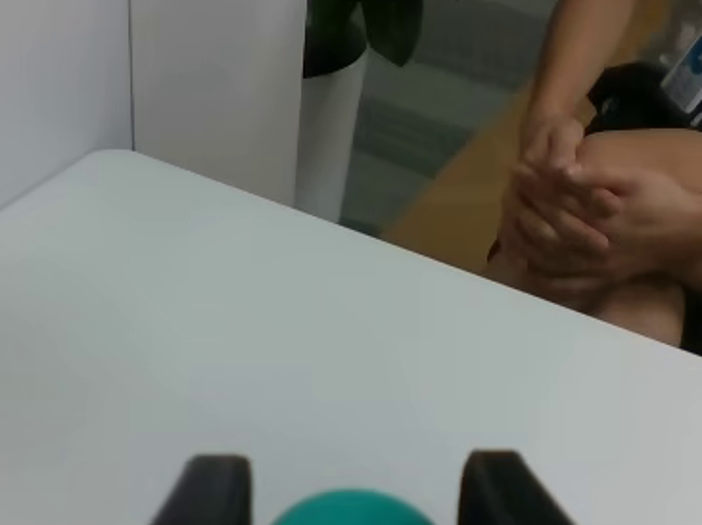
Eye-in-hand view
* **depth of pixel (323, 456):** 600 millimeters
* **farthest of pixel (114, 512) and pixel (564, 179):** pixel (564, 179)
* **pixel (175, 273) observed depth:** 721 millimeters
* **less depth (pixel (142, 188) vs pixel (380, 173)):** pixel (142, 188)
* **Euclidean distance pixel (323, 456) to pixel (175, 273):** 180 millimeters
